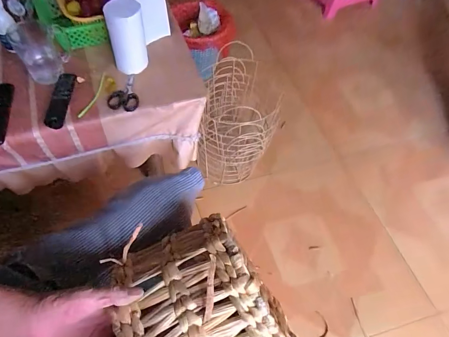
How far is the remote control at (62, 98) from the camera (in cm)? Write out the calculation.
Edges: (68, 73), (52, 128)
Real size across the line of sight ≈ 12.2 cm
Size in pixels = √((68 - 52)² + (128 - 73)²) = 57 px
Focal length ≈ 290 px
Depth = focal length · real size / size in pixels = 290 · 12.2 / 57 = 62.1 cm
